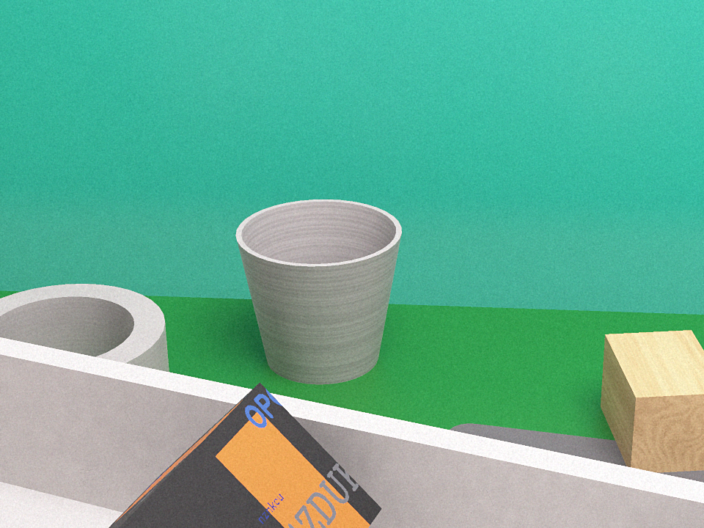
With the gripper opened to 10 centimetres, will the cup fit between the fingers? Answer yes or no.
yes
What is the depth value of the block near [655, 399]? [cm]
approx. 68.3 centimetres
depth from camera for the cup
[cm]
approx. 75.3 centimetres
